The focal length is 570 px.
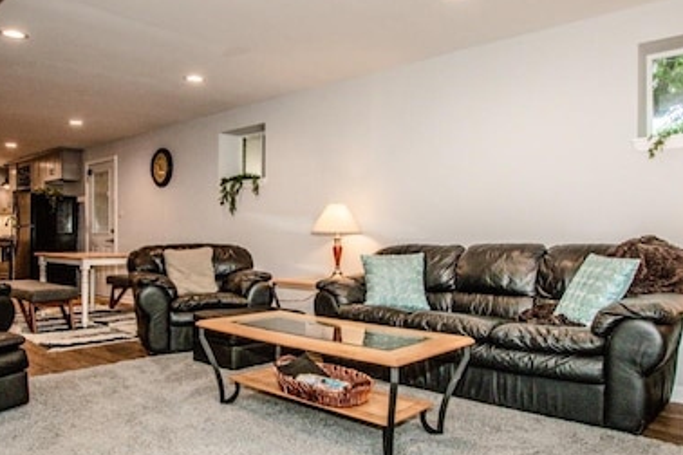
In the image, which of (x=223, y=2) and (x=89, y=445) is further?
(x=223, y=2)

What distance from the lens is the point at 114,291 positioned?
7.33 m

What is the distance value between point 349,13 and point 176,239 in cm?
438

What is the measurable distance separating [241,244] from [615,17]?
413 cm

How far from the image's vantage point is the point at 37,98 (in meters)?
5.77

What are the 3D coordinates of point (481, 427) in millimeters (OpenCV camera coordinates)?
(713, 1024, 2877)

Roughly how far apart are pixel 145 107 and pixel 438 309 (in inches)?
161

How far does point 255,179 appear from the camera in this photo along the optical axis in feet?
20.1

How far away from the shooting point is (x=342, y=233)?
15.7ft

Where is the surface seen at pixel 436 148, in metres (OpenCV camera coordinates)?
(0.76, -0.62, 4.66)

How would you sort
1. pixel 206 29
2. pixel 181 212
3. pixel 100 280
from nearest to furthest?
1. pixel 206 29
2. pixel 181 212
3. pixel 100 280

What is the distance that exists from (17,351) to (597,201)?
368 cm

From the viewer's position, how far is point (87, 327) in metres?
5.75

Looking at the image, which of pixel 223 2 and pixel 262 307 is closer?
pixel 223 2

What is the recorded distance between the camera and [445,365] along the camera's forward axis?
11.3 feet

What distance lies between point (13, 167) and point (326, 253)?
776 centimetres

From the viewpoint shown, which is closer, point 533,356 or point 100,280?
point 533,356

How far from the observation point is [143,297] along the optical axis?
4.42 meters

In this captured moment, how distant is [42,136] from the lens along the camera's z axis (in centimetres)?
785

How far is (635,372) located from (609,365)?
11cm

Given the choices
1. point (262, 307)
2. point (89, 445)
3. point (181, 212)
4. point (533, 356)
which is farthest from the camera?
point (181, 212)

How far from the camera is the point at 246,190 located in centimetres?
628

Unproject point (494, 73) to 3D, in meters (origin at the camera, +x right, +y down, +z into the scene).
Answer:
(1.13, -1.14, 4.33)
